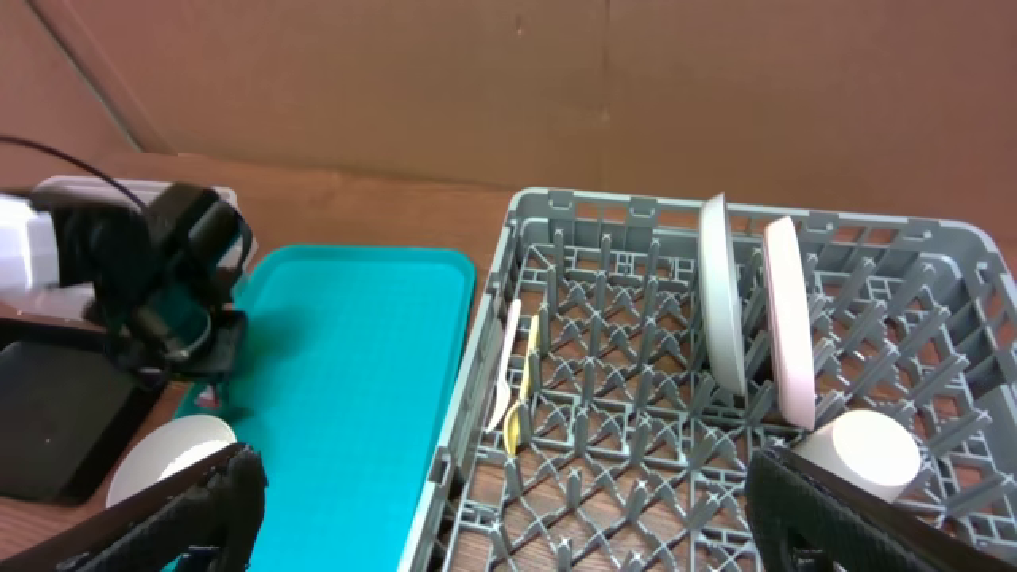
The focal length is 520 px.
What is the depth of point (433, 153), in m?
0.761
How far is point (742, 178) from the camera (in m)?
0.650
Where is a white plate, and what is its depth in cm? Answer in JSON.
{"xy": [719, 285], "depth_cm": 39.1}
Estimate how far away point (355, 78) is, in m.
0.700
